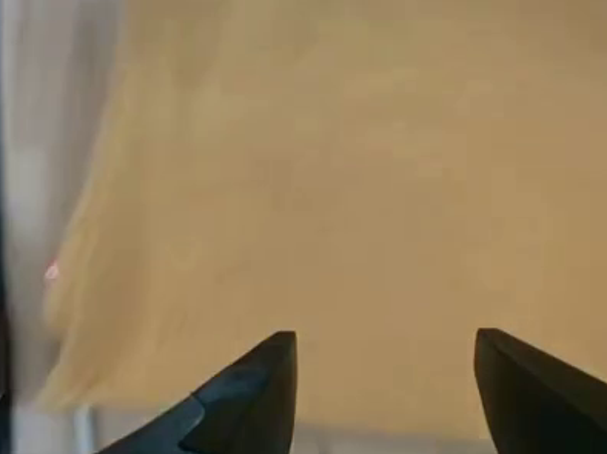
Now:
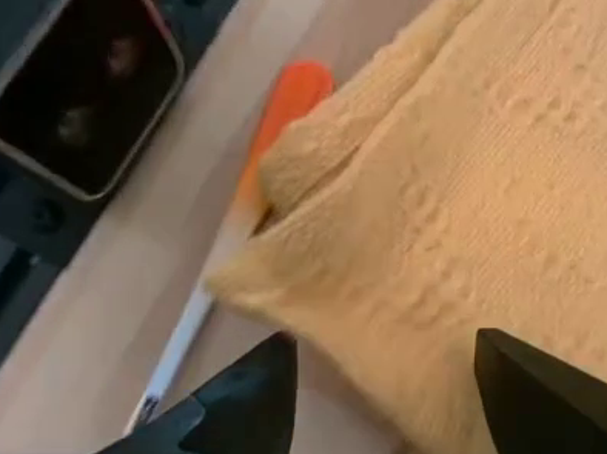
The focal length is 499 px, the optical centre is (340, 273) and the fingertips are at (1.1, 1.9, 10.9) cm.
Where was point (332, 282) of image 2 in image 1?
[108, 368]
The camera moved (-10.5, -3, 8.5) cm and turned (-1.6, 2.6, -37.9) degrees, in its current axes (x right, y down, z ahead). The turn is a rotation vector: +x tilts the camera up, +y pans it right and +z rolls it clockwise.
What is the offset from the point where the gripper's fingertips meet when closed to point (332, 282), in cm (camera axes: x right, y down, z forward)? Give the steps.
Match in image 1: (108, 368)
Lens distortion: small
Corrected for the turn = (108, 368) rotated by (1.6, -2.6, 37.9) degrees = (76, 183)
Disparity in x = 76 - 332 = -256 px
Pixels from centre = 76 - 340 = -264 px
Depth = (focal length * move right - pixels from centre * move ahead) / disparity = (499 * (-10.5) - (-264) * 8.5) / (-256) = (-5239.5 - (-2244)) / (-256) = -2995.5 / (-256) = 11.7 cm
Right of the camera = (x - centre x) * depth / focal length = (332 - 340) * 11.7 / 499 = -0.2 cm
Down from the camera = (y - centre y) * depth / focal length = (282 - 273) * 11.7 / 499 = 0.2 cm
From the fingertips = (right, down, depth) - fingertips = (-0.2, 0.2, 11.7) - (1.1, 1.9, 10.9) = (-1.3, -1.7, 0.8) cm
Between the fingers? maybe
